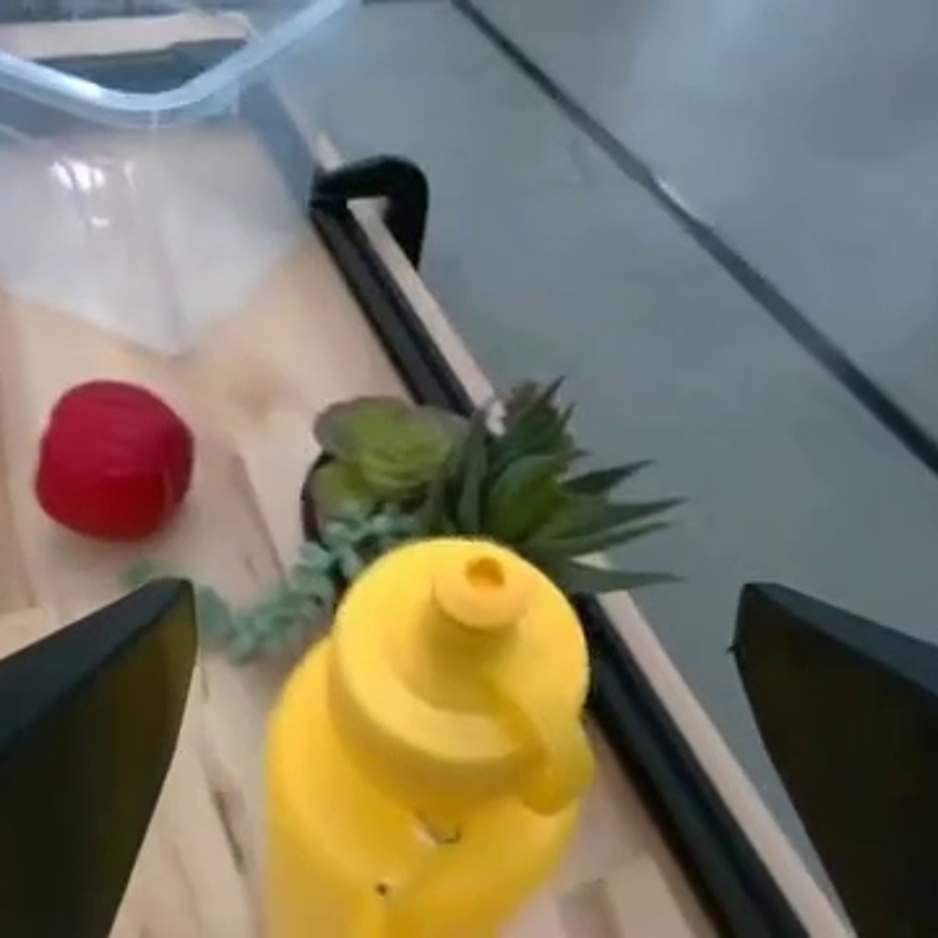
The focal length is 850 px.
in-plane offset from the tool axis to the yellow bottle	left: 0.4 cm / down: 3.1 cm
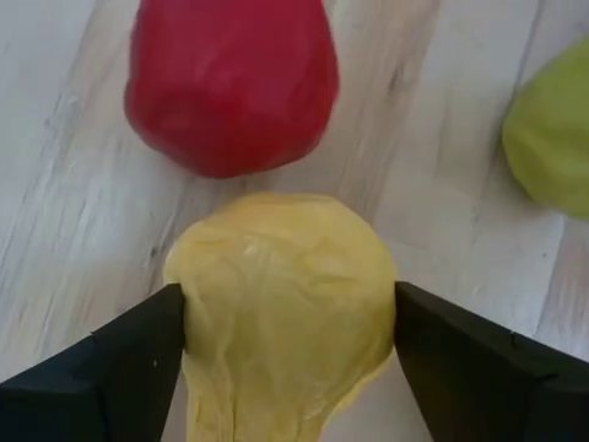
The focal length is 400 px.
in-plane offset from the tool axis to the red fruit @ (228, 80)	left: 1.7 cm / up: 5.5 cm
